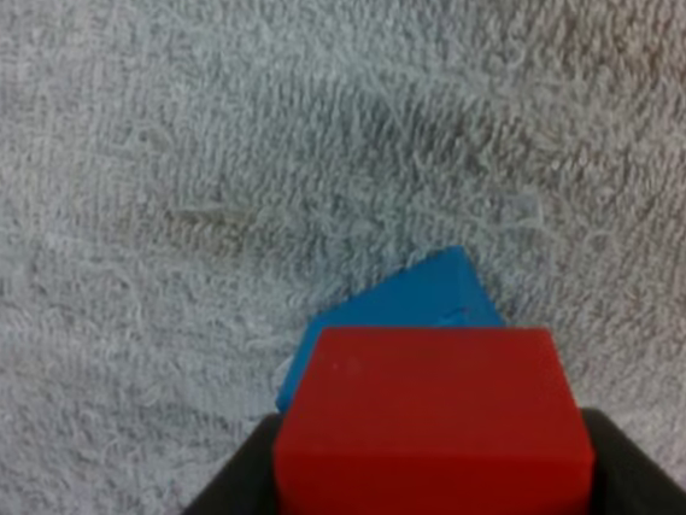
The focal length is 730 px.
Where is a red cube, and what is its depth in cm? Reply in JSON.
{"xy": [421, 421], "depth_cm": 8.6}
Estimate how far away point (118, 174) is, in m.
0.152
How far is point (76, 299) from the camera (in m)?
0.161
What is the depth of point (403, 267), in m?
0.157
